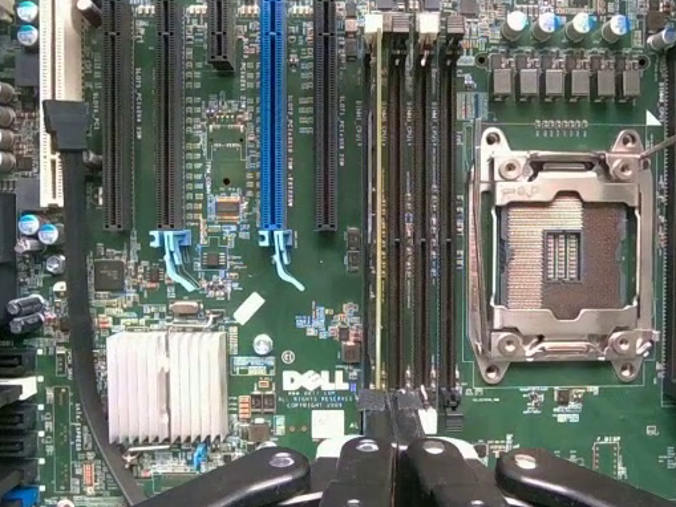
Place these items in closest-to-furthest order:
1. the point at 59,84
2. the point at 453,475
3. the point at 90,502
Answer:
the point at 453,475 → the point at 59,84 → the point at 90,502

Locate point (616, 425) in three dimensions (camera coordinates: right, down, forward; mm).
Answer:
(116, 71, 213)

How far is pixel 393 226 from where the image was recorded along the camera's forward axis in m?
0.208

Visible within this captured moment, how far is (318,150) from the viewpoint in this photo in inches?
8.10

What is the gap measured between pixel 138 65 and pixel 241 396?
0.139m

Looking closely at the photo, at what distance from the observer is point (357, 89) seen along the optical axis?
0.208 metres

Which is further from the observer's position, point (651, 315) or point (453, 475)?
point (651, 315)

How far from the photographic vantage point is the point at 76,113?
0.191 m

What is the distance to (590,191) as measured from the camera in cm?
20.3

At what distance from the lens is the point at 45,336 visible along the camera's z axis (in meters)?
0.213

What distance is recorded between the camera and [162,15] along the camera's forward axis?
19.9 cm

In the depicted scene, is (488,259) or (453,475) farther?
(488,259)

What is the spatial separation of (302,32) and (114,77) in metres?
0.076

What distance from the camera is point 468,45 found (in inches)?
8.15

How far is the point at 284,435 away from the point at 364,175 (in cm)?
11.0

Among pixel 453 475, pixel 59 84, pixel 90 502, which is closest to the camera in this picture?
pixel 453 475

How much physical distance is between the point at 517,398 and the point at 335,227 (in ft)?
0.335

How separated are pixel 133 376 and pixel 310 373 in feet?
0.222

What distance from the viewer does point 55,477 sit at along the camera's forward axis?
215 millimetres

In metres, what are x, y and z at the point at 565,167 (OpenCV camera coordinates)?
(0.091, -0.034, 0.206)

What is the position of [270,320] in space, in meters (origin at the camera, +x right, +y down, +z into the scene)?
(-0.027, 0.027, 0.212)

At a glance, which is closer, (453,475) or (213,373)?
(453,475)

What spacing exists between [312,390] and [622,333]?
12.6 cm
